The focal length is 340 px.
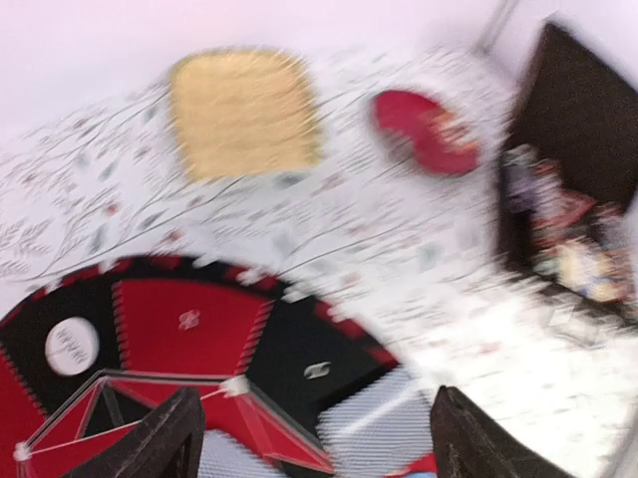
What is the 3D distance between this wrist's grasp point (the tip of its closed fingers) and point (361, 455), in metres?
0.18

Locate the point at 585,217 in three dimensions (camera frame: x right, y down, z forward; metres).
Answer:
(0.407, -0.026, 0.403)

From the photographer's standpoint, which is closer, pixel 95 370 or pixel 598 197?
pixel 95 370

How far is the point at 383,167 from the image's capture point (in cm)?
38.1

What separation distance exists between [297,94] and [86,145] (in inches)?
10.04

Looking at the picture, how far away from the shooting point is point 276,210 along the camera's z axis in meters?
0.33

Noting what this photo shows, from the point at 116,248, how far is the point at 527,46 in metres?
0.79

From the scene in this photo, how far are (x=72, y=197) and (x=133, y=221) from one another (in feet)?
0.27

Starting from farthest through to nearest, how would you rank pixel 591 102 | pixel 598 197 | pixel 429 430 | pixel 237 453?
pixel 598 197, pixel 591 102, pixel 429 430, pixel 237 453

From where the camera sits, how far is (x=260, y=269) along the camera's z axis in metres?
0.29

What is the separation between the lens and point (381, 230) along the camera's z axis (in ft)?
1.11

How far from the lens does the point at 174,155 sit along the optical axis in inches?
13.15

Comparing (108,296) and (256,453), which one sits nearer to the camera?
(256,453)

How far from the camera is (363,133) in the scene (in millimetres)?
402

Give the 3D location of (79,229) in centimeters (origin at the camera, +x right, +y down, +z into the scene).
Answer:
(-22.8, -0.5, 27.2)

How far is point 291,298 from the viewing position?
28.4cm

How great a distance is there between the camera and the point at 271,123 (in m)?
0.36

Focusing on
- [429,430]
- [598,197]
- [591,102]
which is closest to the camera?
[429,430]

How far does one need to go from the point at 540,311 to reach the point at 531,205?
13.0 cm

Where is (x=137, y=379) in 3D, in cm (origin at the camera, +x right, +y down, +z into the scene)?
(-14.0, 11.3, 22.4)

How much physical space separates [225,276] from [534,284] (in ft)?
1.09

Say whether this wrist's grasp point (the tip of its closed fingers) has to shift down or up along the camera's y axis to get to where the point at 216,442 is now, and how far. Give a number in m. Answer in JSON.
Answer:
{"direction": "down", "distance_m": 0.102}

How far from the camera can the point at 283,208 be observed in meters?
0.33

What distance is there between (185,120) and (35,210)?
0.19 m

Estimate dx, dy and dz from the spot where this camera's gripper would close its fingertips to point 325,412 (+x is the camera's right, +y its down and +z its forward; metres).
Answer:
(0.007, 0.088, 0.148)

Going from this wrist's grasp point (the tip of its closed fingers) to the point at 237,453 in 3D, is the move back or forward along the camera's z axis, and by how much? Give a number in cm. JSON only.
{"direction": "forward", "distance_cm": 11.7}
